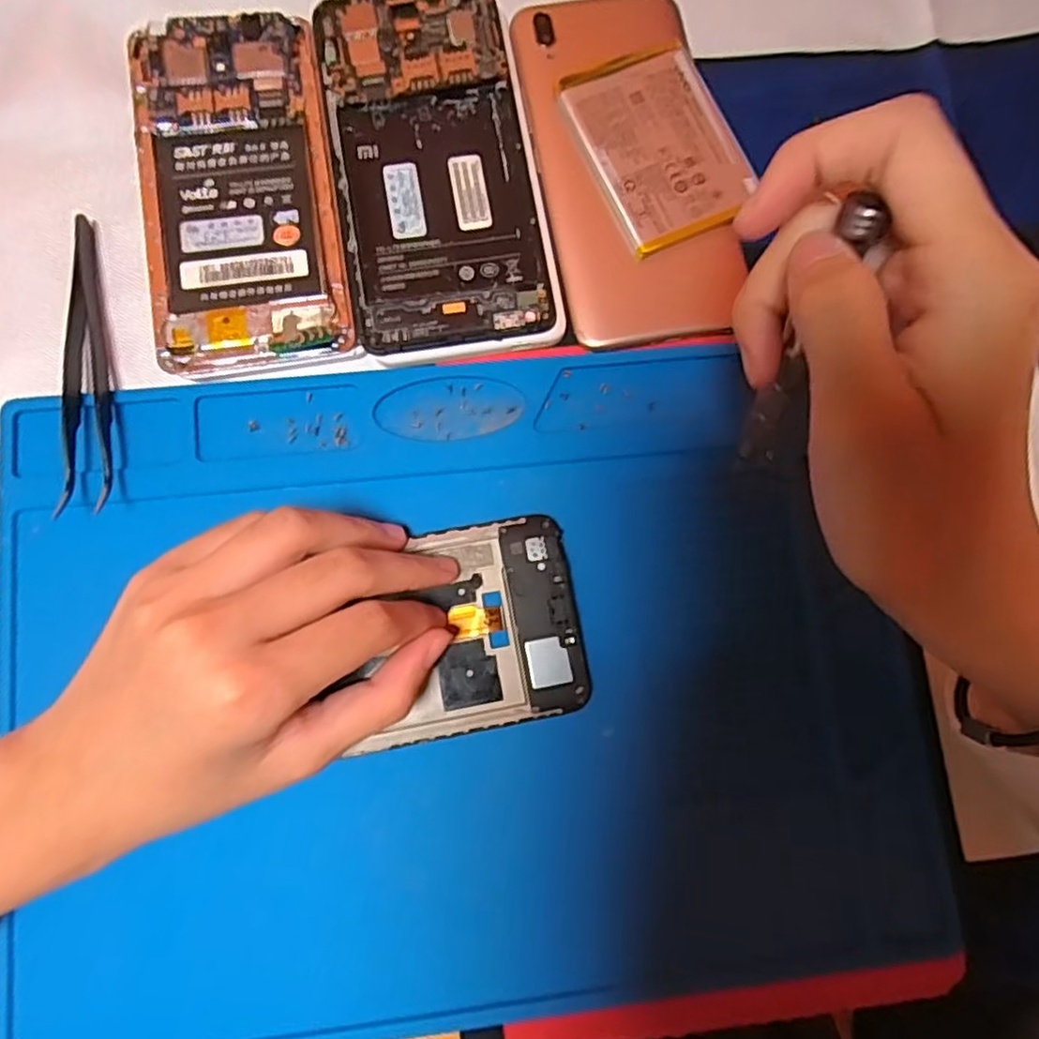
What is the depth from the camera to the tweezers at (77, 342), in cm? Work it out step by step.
Opposite edges: (80, 214), (67, 505)
Real size across the line of sight ≈ 10.7 cm
Apparent size = √((80 - 67)² + (505 - 214)²) = 291 px
Focal length ≈ 660 px
Distance = focal length · real size / apparent size = 660 · 10.7 / 291 = 24.3 cm
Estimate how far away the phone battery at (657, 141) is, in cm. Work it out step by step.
Opposite edges: (614, 63), (694, 237)
Real size across the line of sight ≈ 7.7 cm
Apparent size = √((694 - 614)² + (237 - 63)²) = 192 px
Distance = focal length · real size / apparent size = 660 · 7.7 / 192 = 26.5 cm
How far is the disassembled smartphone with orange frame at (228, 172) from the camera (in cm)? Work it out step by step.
Opposite edges: (201, 15), (256, 371)
Real size across the line of sight ≈ 13.7 cm
Apparent size = √((256 - 201)² + (371 - 15)²) = 360 px
Distance = focal length · real size / apparent size = 660 · 13.7 / 360 = 25.1 cm
